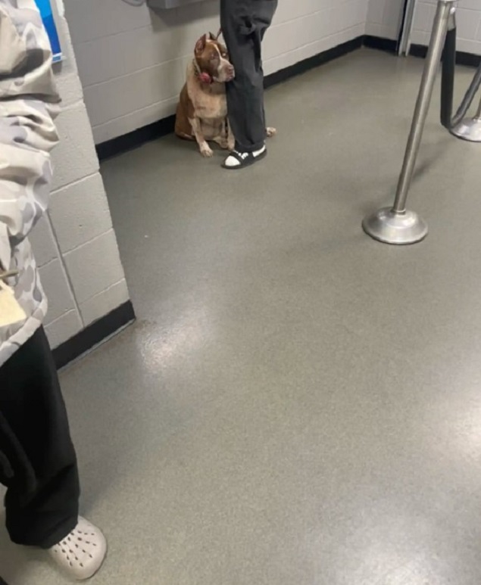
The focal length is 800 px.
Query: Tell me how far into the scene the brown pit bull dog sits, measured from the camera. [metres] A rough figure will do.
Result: 4.1 metres
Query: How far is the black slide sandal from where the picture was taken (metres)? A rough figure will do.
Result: 4.2 metres
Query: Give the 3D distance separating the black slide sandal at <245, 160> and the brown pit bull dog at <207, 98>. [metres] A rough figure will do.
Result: 0.4 metres
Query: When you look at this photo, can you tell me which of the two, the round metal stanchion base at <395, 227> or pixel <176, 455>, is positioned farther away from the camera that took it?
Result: the round metal stanchion base at <395, 227>
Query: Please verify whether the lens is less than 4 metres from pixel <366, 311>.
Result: yep
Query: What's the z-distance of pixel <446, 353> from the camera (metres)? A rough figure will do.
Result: 3.2 metres
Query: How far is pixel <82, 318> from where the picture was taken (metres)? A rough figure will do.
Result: 3.1 metres
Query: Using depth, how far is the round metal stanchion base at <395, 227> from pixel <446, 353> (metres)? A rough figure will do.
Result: 0.7 metres
